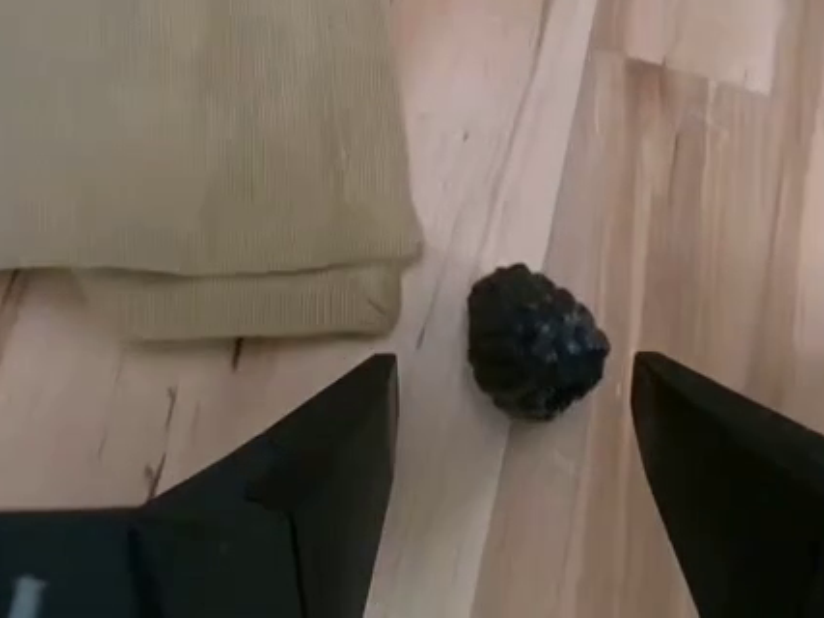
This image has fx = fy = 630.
I'd like to know the vertical offset, gripper frame, from my fingers' line to the folded brown bag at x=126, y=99. Give it in cm. Use signs: + is down. -4
In order to align with the folded brown bag, should the arm translate left or right? left
Depth to the small berry, please. Give it in cm. 10
